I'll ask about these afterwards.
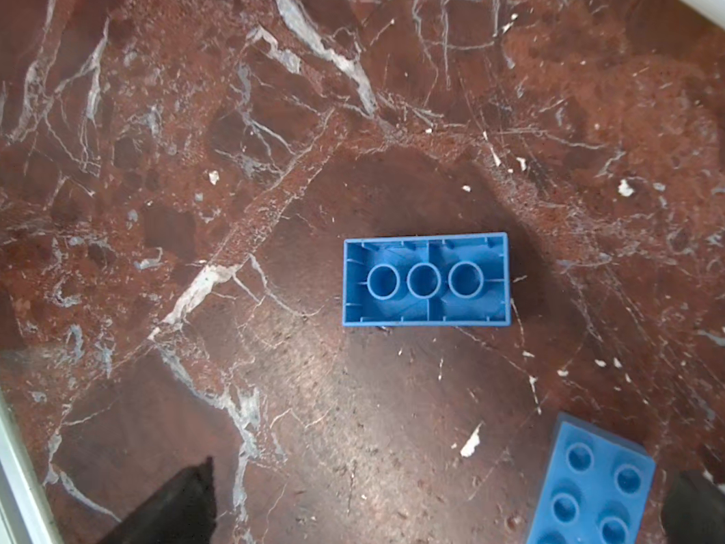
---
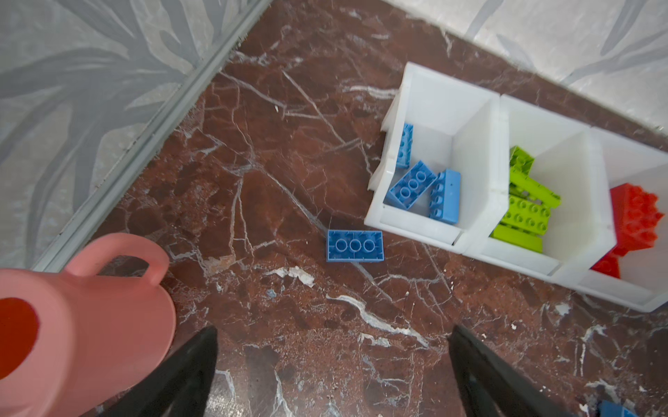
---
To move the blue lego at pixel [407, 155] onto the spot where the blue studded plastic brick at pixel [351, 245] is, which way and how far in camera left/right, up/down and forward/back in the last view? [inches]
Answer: 3.1 inches left, then 4.2 inches down, then 1.8 inches back
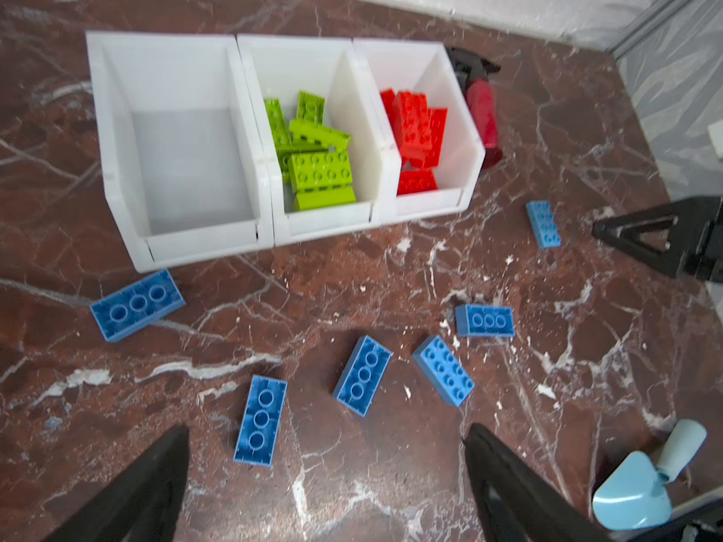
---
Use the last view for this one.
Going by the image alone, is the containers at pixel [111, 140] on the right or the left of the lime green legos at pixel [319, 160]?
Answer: left
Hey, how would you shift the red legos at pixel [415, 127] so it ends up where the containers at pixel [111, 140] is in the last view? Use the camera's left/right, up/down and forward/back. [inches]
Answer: 10.1 inches left, then 1.7 inches down, then 3.1 inches back
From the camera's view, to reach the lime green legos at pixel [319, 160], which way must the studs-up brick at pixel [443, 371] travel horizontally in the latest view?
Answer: left
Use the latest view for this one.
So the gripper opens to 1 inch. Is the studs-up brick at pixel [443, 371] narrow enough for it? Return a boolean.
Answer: false
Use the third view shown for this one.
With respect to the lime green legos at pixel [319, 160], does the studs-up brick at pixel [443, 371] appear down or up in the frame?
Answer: down
